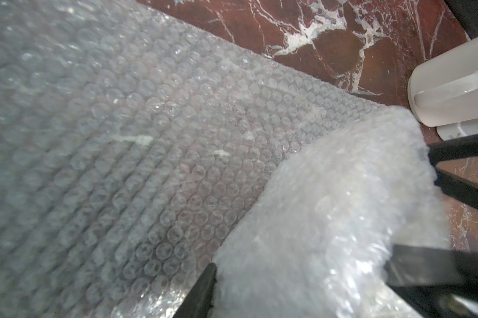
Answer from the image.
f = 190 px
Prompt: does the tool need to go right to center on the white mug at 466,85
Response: Yes

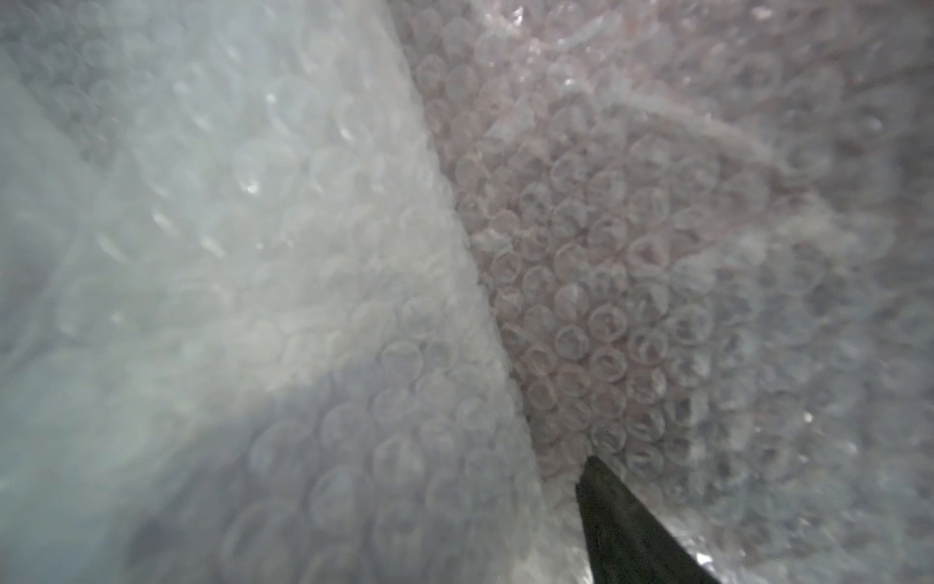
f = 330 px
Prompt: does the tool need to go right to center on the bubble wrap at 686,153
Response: Yes

